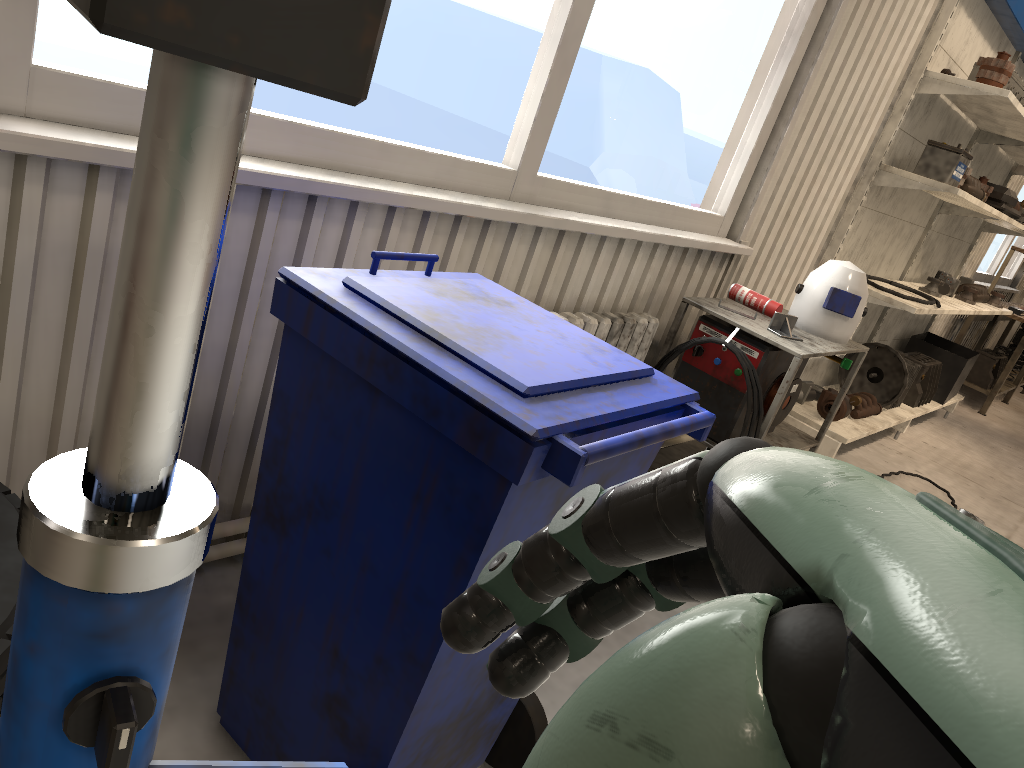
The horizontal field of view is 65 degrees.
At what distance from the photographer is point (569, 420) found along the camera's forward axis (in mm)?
1077

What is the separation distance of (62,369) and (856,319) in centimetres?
264.6

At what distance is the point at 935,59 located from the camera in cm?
391.7

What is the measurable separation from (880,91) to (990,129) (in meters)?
1.54

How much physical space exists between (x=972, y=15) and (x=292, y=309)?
13.596ft

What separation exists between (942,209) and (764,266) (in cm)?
215.5

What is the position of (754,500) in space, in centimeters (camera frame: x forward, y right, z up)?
(9.7, 2.9, -1.4)

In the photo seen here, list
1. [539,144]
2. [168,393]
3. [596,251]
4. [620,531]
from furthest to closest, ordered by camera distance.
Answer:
[596,251]
[539,144]
[168,393]
[620,531]

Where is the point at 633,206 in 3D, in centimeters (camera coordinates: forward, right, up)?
(280.1, 42.0, 61.3)

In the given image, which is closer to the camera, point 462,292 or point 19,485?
point 462,292

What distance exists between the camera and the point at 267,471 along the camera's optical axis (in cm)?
139.5

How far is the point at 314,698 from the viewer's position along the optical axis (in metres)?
1.40

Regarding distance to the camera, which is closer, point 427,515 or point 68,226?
point 427,515

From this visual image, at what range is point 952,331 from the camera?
7574mm

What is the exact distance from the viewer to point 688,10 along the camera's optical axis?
57.029 feet

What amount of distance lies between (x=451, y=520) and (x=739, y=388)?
191.2 centimetres

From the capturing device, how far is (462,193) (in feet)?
7.06

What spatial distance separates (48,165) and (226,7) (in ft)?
4.23

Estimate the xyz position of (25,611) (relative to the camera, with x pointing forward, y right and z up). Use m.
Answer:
(0.388, -0.233, -0.109)

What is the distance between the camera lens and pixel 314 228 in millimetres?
1793

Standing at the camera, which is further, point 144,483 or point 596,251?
point 596,251

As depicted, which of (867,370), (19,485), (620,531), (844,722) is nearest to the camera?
(844,722)

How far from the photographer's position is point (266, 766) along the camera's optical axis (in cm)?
48.9
